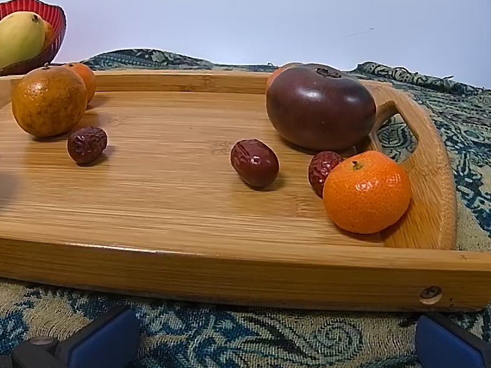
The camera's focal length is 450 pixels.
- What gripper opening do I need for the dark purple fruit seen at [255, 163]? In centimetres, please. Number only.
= 2.7
